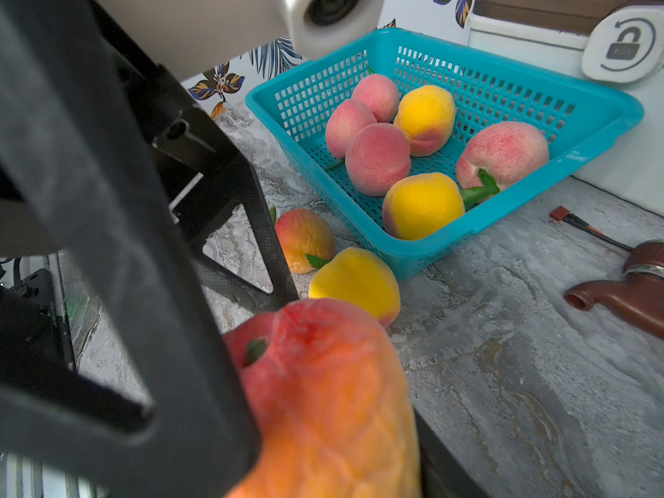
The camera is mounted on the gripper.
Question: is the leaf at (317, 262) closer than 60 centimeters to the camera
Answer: yes

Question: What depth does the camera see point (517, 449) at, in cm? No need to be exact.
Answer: I'd say 22 centimeters.

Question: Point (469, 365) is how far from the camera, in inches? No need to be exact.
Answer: Somewhere near 10 inches.

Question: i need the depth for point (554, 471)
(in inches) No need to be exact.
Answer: Depth: 9 inches.

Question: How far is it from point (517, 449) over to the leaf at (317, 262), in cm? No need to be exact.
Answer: It's about 20 centimeters.

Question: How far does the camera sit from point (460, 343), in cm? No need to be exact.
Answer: Roughly 27 centimeters from the viewpoint.

